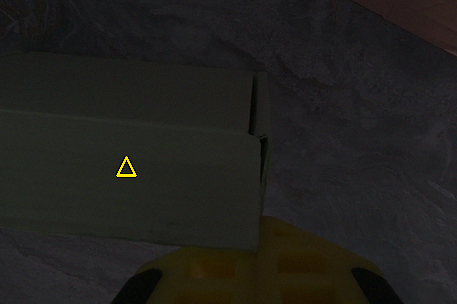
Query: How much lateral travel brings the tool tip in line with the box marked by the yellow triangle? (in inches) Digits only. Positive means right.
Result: -1.3
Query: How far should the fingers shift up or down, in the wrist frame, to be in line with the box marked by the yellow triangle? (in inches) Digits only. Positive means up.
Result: 1.1
